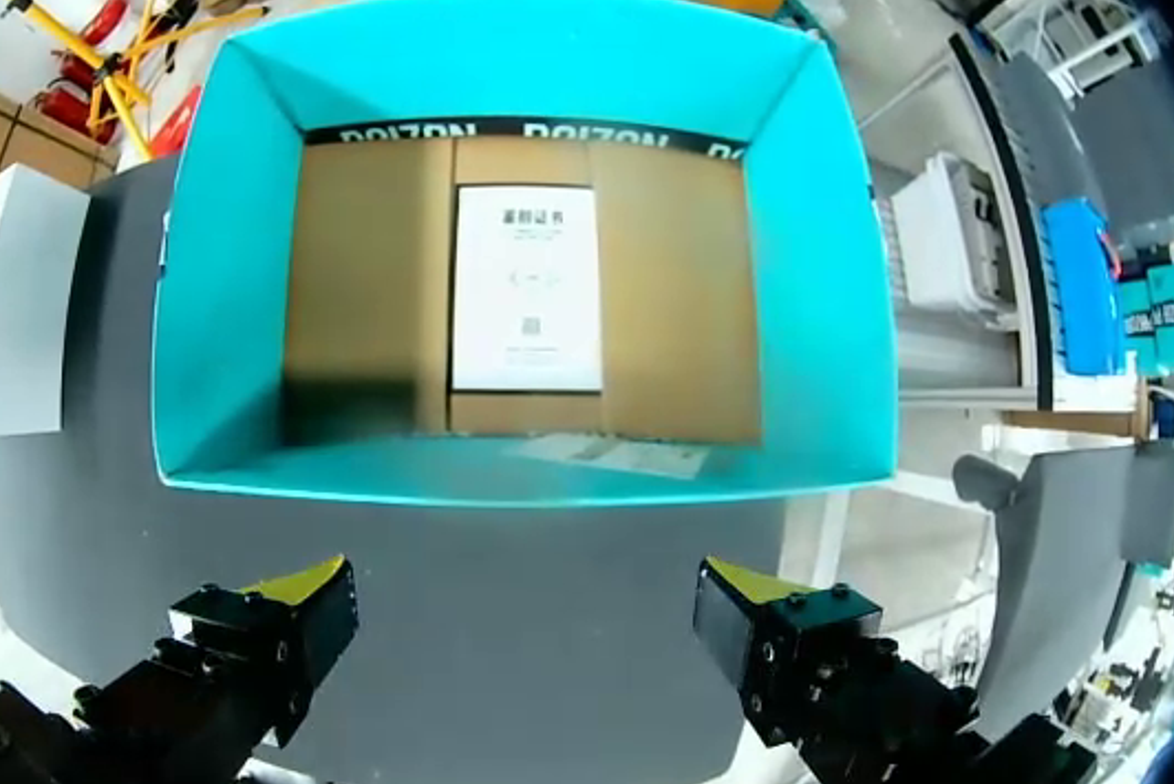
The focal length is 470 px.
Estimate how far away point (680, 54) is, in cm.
23.4
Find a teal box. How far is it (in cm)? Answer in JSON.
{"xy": [310, 78], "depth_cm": 24.9}
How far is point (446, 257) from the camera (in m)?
0.343
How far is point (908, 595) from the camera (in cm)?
79.4
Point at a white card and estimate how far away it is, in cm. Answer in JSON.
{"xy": [524, 250], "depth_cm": 34.4}
